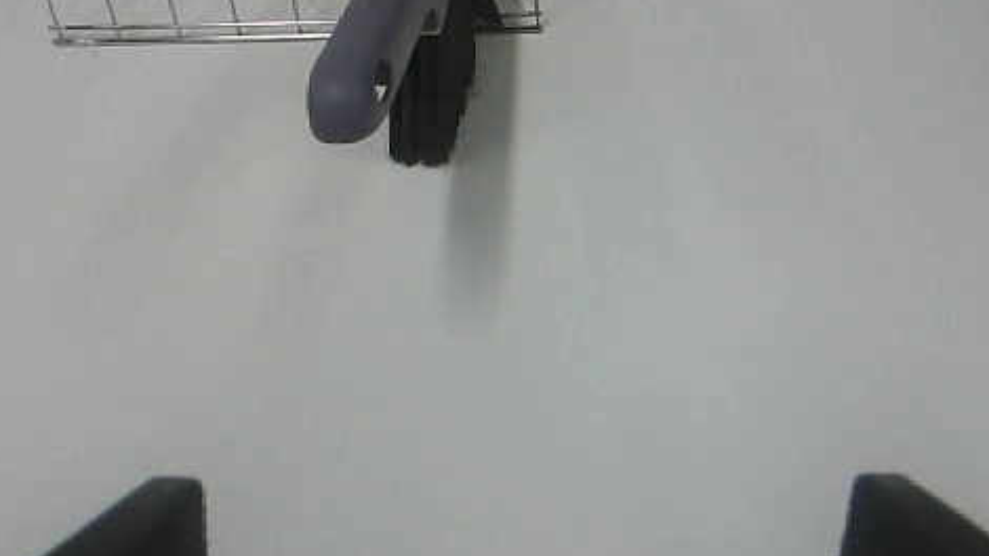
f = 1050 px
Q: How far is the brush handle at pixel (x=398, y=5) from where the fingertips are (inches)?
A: 14.2 inches
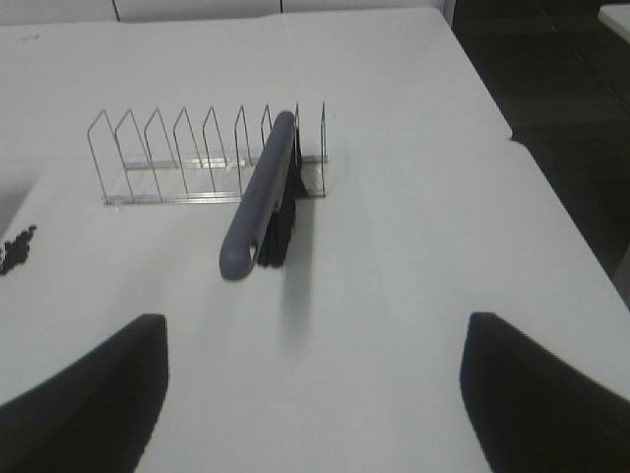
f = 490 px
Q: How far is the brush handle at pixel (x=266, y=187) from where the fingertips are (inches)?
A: 14.9 inches
